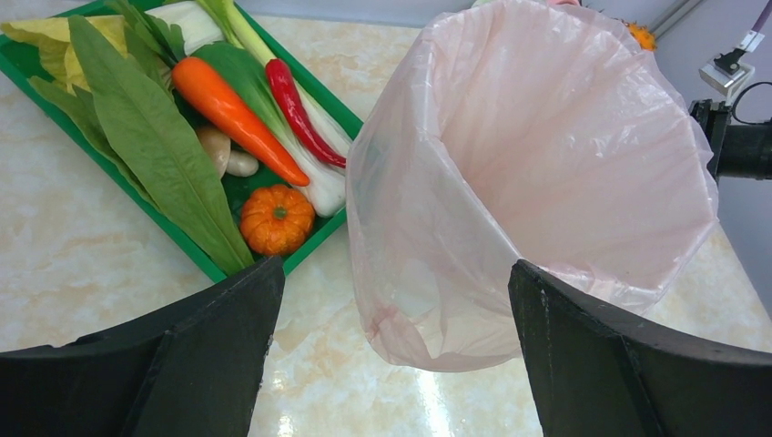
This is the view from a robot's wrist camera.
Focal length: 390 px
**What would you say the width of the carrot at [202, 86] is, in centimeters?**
3.4 cm.

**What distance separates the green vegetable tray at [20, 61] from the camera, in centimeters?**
40.3 cm.

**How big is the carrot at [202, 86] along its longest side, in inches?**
6.7 in.

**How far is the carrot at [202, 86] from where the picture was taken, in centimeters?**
39.0 cm.

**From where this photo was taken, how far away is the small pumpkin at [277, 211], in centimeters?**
41.2 cm.

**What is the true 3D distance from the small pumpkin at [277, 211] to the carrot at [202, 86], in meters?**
0.144 m.

